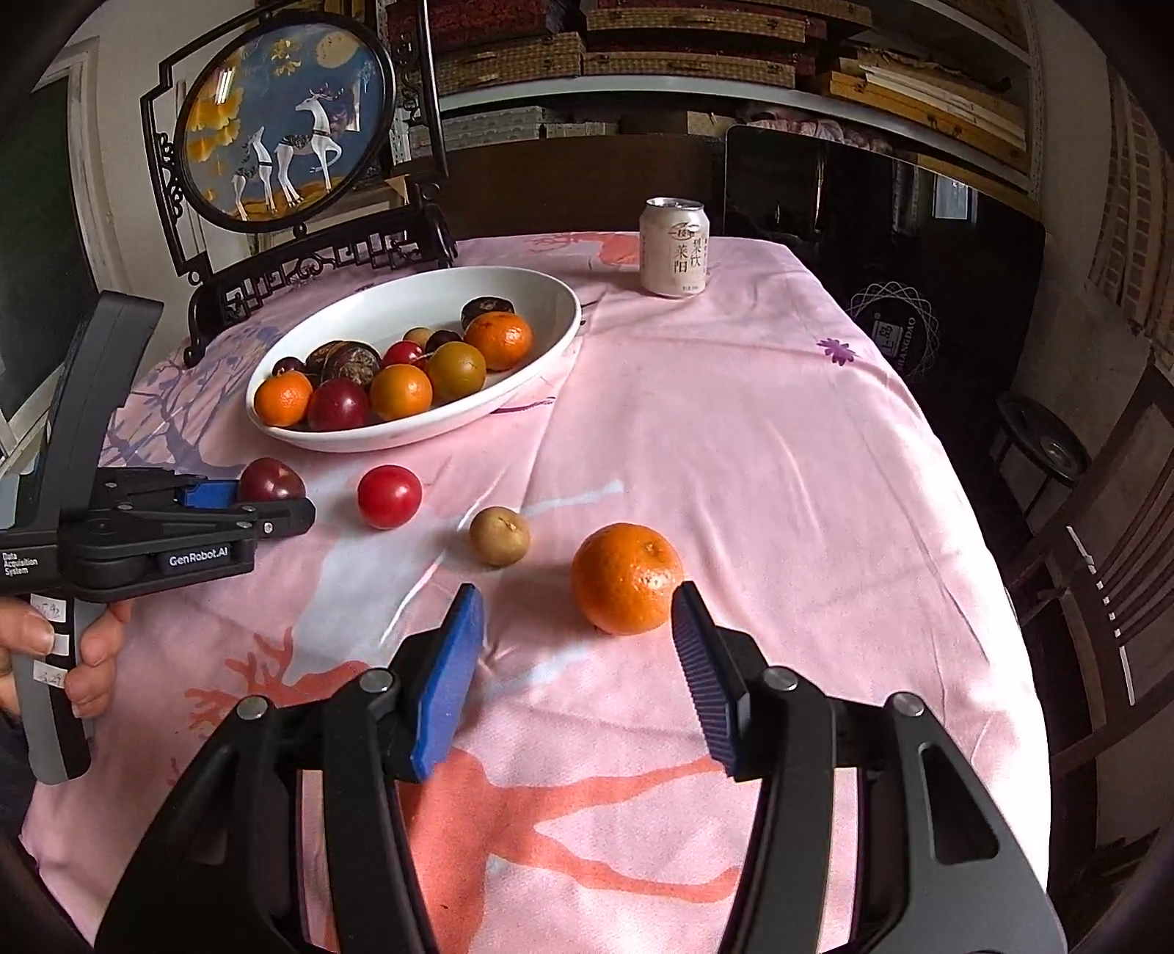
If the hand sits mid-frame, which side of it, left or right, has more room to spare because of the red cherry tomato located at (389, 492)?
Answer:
right
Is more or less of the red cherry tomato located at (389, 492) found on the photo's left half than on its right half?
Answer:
more
